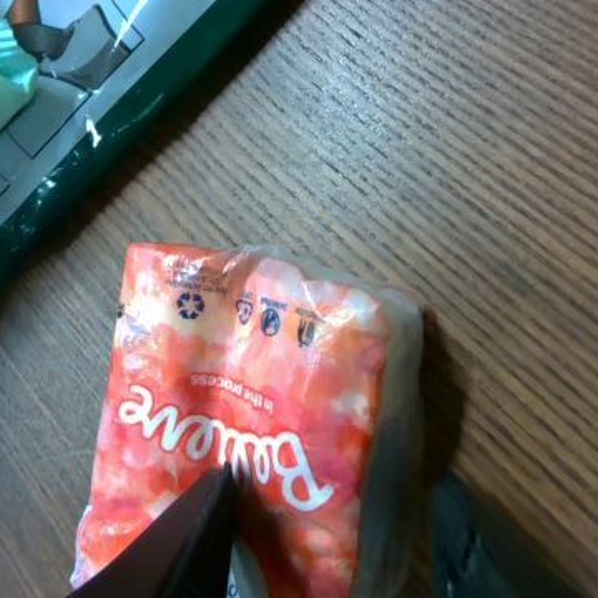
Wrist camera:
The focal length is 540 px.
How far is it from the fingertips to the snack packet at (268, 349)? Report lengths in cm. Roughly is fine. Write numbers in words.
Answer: three centimetres
